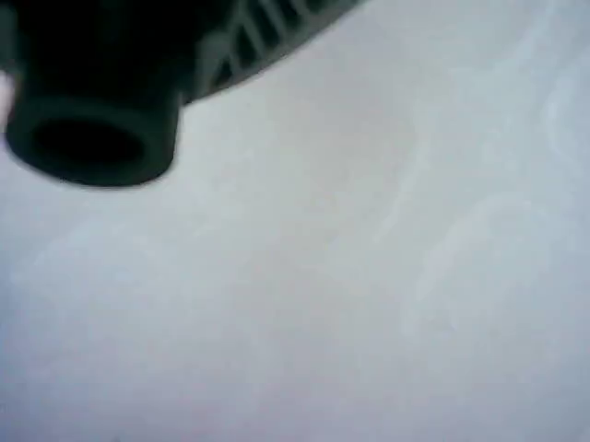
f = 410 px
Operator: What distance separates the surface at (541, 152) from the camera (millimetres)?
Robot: Close to 204 mm.
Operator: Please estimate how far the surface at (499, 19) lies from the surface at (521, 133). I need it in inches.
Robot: Around 2 in.
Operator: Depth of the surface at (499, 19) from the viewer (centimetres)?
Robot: The surface at (499, 19) sits about 19 cm away.
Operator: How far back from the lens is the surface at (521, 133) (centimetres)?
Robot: Maybe 20 cm.
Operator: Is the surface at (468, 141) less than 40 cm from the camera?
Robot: Yes.
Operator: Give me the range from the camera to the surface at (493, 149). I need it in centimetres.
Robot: Close to 20 cm.
